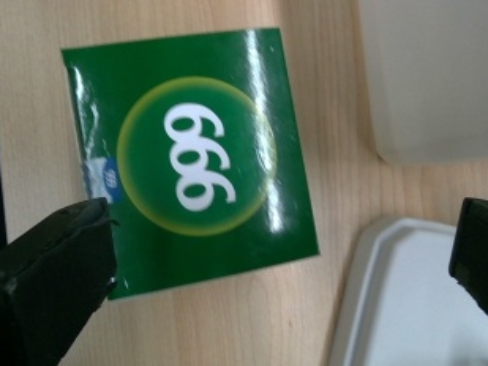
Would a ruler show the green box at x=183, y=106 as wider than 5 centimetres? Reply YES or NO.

YES.

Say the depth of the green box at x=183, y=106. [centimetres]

11.8

